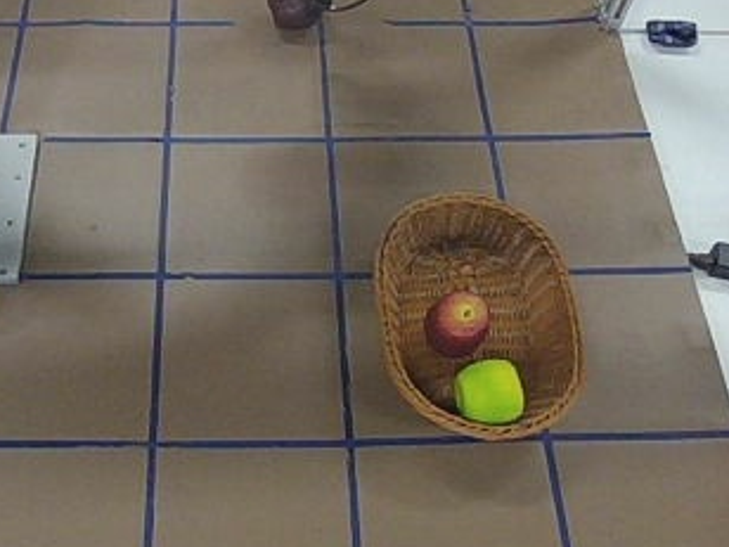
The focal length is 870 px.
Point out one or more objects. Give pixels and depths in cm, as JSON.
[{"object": "small blue device", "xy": [659, 31], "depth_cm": 149.4}, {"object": "black power brick", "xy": [725, 259], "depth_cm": 126.1}]
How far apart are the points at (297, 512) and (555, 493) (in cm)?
30.5
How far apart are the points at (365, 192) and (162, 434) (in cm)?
46.2
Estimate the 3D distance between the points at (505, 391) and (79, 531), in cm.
51.4
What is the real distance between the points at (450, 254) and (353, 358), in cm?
20.5
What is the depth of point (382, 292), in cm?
109.5
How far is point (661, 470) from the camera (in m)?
1.041
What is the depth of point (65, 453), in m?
1.059
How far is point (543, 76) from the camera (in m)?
1.359
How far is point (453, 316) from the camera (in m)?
1.054
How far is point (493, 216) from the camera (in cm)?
115.9
